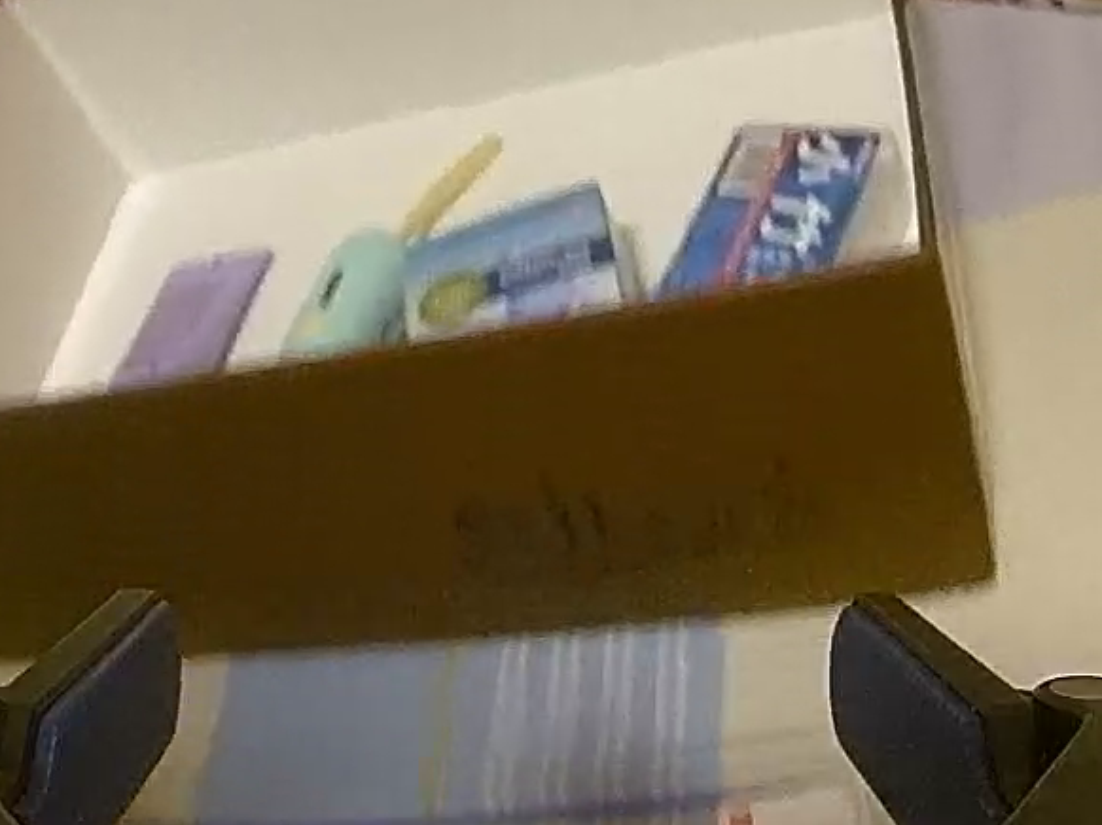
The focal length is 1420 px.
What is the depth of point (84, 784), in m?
0.101
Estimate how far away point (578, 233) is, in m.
0.413
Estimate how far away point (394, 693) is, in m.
0.372
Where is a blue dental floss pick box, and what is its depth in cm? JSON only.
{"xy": [546, 256], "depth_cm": 41.0}
